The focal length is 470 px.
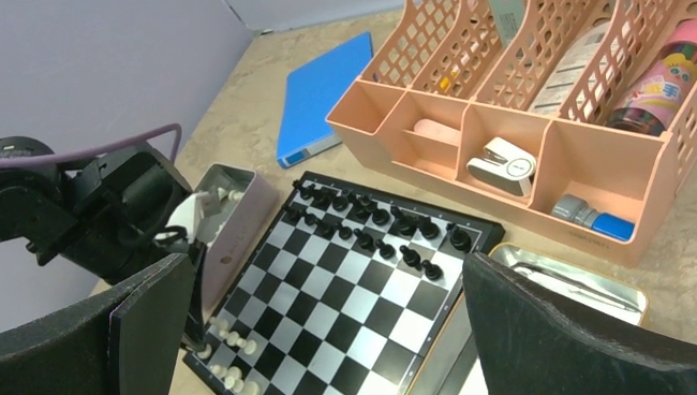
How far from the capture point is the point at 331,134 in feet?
2.069

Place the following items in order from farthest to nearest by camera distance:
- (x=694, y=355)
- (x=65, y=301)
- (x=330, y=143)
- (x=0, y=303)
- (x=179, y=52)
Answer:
(x=179, y=52)
(x=65, y=301)
(x=0, y=303)
(x=330, y=143)
(x=694, y=355)

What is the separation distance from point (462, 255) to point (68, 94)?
2.218 ft

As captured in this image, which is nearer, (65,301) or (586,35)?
(586,35)

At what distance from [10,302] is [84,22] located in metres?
0.464

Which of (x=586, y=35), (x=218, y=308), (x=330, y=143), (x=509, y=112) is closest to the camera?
(x=509, y=112)

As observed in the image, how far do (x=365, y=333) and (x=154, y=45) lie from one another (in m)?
0.685

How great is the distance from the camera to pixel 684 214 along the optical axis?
0.372 meters

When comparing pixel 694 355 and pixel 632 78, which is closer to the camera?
pixel 694 355

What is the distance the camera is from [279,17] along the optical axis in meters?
0.929

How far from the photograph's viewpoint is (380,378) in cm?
40.6

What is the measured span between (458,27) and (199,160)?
0.493 meters

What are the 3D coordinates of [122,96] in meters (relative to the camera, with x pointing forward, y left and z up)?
(0.808, 0.398, 0.178)

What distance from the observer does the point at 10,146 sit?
1.160 ft

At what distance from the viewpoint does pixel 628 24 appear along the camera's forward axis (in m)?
0.420

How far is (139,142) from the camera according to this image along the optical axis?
0.399 metres

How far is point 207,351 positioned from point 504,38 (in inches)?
18.97

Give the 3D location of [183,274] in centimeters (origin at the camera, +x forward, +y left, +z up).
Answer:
(13.8, 5.0, -2.3)

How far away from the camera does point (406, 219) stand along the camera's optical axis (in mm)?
482

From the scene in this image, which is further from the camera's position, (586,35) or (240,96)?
(240,96)

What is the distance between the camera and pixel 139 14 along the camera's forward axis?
2.694ft

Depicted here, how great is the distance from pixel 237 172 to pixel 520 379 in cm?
59.7

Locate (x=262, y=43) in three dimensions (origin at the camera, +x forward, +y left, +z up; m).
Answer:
(0.944, 0.175, 0.310)
